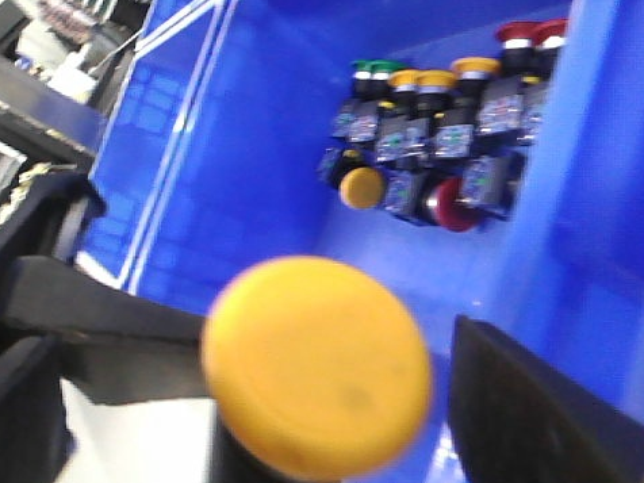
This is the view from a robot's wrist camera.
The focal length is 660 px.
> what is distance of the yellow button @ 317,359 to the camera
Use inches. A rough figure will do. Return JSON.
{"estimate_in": 5}
